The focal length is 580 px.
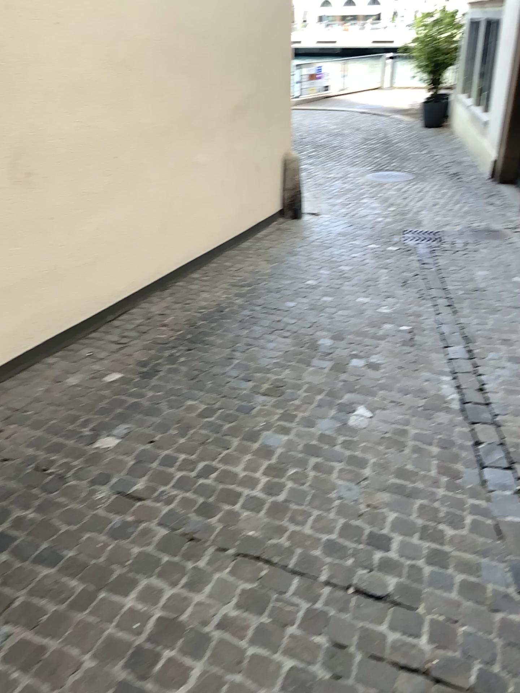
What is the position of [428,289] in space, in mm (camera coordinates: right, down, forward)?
(1328, -387, 4527)

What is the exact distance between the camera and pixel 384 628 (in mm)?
1706

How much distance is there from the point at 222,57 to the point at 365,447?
3.60 m

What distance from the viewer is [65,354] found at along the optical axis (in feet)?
10.8

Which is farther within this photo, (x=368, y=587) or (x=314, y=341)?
(x=314, y=341)

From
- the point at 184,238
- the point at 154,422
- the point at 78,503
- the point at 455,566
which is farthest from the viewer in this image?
the point at 184,238

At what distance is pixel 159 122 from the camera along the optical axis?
400cm

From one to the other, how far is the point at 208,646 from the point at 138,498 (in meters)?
0.72

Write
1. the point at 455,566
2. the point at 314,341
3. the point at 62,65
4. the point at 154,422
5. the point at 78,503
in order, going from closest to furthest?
1. the point at 455,566
2. the point at 78,503
3. the point at 154,422
4. the point at 62,65
5. the point at 314,341

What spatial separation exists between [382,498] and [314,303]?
210 cm

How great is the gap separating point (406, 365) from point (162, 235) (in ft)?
6.77

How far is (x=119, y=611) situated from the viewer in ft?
5.71

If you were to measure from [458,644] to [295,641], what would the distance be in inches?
18.4

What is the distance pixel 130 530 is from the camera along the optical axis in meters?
2.06

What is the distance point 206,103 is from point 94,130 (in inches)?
58.2

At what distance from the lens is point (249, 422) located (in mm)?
2729

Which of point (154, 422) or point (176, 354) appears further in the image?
point (176, 354)

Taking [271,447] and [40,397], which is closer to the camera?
[271,447]

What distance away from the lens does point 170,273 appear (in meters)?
4.61

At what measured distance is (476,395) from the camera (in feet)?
9.89

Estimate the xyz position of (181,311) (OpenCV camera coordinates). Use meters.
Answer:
(-0.53, -0.19, 3.94)

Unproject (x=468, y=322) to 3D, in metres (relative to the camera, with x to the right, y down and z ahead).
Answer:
(1.43, -0.11, 3.92)

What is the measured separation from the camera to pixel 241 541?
2.02 metres
